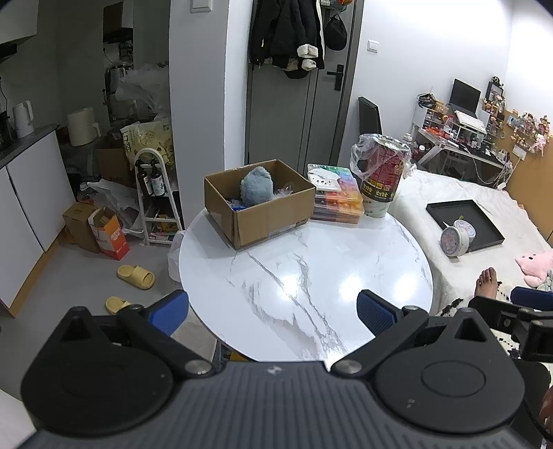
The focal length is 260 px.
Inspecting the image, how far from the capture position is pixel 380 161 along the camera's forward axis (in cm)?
55.9

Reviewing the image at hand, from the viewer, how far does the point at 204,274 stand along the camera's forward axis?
1.539 feet

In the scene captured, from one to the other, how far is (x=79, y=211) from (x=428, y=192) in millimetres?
2138

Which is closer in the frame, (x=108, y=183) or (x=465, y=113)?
(x=108, y=183)

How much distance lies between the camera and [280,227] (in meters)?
0.55

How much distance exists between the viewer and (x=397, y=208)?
4.120ft

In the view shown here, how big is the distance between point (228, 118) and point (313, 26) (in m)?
0.91

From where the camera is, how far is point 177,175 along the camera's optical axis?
1.23 m

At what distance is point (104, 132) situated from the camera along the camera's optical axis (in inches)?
62.33

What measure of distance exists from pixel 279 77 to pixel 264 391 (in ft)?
6.66

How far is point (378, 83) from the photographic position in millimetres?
1665

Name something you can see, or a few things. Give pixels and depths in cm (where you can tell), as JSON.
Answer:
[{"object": "cardboard box", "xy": [259, 204]}, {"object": "grey plush toy", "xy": [256, 185], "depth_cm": 57.0}]

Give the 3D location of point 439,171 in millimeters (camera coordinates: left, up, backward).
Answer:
(-1483, 529, -1912)

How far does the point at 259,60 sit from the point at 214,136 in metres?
0.91

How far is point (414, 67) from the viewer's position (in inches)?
60.23

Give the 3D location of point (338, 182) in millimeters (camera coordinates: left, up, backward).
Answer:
(-175, 132, -673)

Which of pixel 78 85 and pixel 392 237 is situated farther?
pixel 78 85

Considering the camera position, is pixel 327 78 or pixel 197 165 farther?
pixel 327 78
